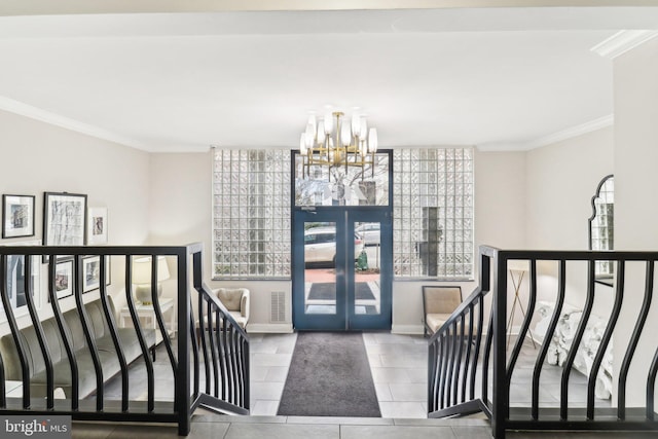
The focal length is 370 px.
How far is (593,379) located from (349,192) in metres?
4.45

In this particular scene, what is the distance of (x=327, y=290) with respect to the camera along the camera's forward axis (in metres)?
5.93

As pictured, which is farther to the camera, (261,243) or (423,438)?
(261,243)

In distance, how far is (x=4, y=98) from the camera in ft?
10.6

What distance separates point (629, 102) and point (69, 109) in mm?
4550

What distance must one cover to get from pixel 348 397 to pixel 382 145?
3532mm

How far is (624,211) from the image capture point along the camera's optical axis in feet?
6.87

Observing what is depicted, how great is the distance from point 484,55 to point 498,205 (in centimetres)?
379

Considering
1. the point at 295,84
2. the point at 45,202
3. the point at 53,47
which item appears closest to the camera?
the point at 53,47

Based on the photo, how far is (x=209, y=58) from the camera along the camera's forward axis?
2.41m

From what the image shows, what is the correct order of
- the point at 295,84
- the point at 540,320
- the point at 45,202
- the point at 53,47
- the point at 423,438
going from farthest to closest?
the point at 540,320
the point at 45,202
the point at 295,84
the point at 53,47
the point at 423,438

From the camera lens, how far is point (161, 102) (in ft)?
11.1

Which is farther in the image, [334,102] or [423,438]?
[334,102]

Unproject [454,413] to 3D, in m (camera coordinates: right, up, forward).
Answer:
(0.78, -1.20, 2.26)

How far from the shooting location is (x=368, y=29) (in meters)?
1.67

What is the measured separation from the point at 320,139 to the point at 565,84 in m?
2.07

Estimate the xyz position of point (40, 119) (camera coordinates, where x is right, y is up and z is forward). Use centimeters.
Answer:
(-291, 101, 370)

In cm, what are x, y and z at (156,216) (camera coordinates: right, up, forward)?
(-276, 5, 587)

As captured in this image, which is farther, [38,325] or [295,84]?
[295,84]

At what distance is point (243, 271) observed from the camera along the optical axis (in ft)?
19.4

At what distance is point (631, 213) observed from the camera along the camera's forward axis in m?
2.04

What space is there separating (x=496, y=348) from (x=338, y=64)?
6.42 ft

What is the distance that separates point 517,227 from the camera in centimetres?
570
